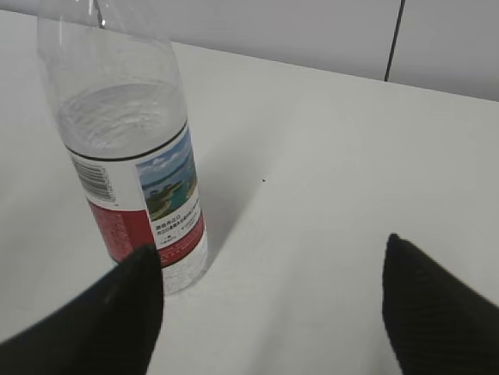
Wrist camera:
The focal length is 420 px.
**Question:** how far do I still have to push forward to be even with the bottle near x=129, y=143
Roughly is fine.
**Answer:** Roughly 101 mm

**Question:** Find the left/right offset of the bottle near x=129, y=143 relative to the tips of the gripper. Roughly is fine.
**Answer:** Left 69 mm

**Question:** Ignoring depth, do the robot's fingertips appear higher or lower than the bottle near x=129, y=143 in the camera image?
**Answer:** Lower

